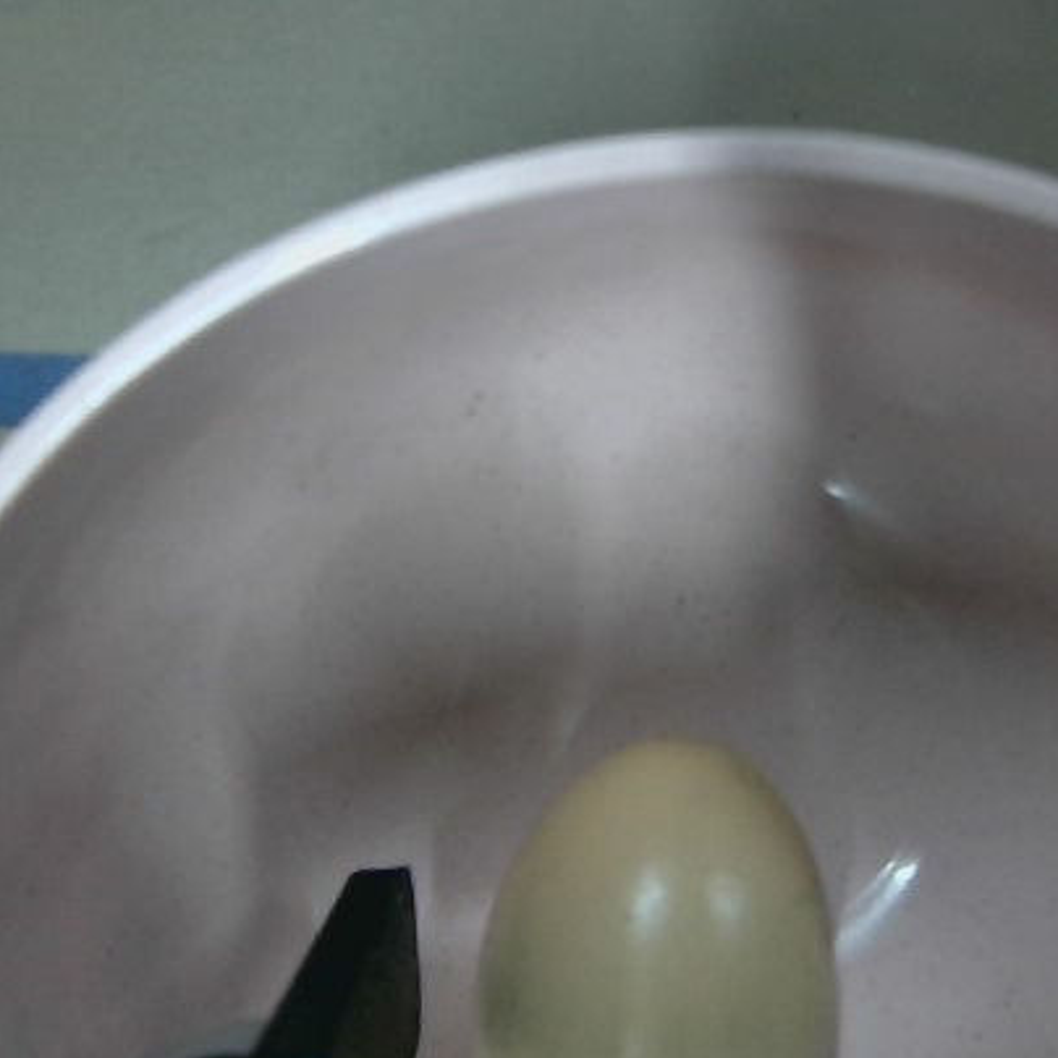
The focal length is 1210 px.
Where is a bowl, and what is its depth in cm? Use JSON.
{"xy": [904, 472], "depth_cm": 15.1}
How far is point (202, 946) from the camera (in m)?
0.140
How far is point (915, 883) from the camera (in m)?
0.165
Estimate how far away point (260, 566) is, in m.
0.136
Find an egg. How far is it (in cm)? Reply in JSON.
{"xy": [658, 923], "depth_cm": 13.7}
